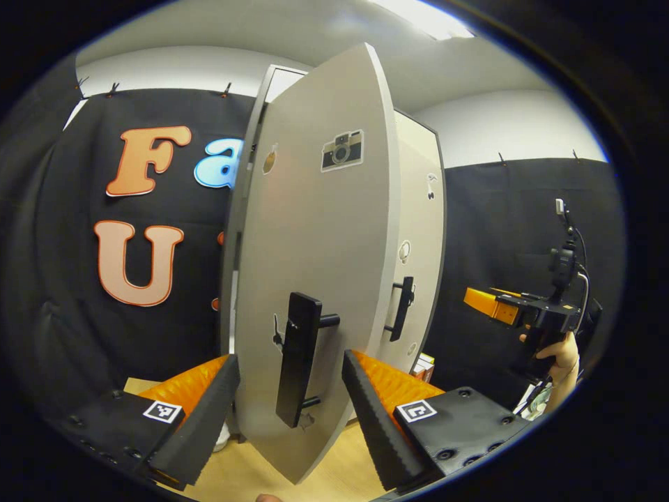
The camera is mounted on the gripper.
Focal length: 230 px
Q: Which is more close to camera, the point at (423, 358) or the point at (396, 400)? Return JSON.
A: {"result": "point at (396, 400)"}
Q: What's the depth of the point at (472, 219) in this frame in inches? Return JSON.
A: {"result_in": 51.4}
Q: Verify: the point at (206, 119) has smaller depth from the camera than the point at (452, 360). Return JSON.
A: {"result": true}
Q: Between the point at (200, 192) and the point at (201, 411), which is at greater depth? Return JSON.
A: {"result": "point at (200, 192)"}
